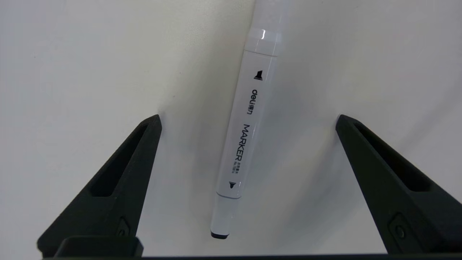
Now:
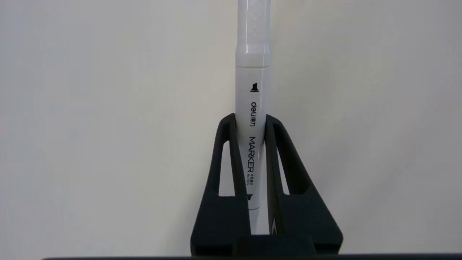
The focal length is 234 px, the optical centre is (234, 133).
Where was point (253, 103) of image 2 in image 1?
moved
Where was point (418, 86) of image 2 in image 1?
out of view
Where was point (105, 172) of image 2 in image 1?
[37, 89]
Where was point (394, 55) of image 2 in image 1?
out of view
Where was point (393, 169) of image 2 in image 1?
out of view
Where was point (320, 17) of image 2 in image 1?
out of view
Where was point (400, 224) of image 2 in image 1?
out of view
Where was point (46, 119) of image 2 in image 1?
out of view
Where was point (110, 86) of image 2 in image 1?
out of view
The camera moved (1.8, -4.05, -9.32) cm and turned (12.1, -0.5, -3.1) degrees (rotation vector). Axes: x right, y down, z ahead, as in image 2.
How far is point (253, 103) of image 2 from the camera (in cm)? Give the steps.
Match in image 1: it moved, so can't triangulate
Depth ~ 12.0 cm
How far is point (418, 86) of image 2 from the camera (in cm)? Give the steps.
Match in image 1: out of view, so can't triangulate
Depth ~ 18.3 cm
